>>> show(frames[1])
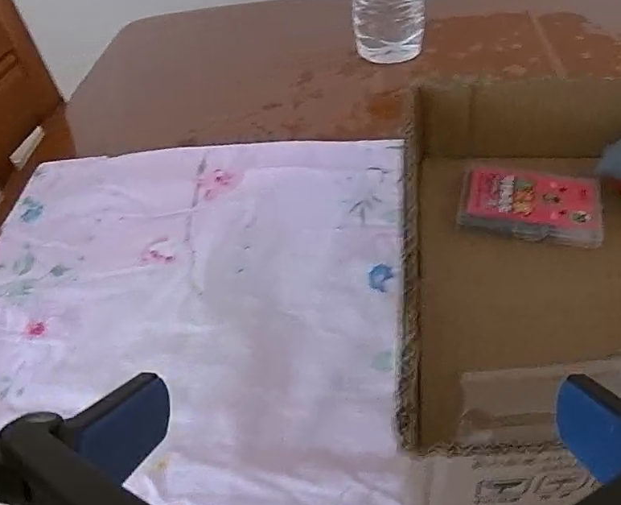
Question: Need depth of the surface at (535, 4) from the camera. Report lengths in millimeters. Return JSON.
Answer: {"estimate_mm": 578}

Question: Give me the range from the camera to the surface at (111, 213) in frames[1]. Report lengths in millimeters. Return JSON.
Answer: {"estimate_mm": 417}

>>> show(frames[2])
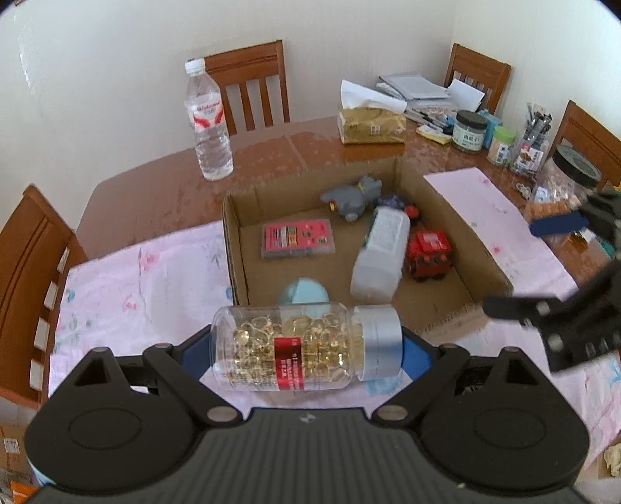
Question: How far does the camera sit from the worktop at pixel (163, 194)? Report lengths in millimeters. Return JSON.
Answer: {"estimate_mm": 481}

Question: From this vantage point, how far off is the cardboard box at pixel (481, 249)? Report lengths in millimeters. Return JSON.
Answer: {"estimate_mm": 258}

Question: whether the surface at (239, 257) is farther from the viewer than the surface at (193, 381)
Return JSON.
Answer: {"estimate": true}

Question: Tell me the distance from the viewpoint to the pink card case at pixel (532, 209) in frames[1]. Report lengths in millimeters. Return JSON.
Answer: {"estimate_mm": 332}

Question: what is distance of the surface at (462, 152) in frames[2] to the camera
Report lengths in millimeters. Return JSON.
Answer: {"estimate_mm": 516}

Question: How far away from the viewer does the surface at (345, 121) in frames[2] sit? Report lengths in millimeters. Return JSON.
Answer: {"estimate_mm": 505}

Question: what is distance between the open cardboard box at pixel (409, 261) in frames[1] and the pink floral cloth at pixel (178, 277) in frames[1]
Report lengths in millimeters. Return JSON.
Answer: {"estimate_mm": 166}

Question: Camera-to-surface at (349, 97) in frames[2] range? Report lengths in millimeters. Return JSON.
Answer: {"estimate_mm": 489}

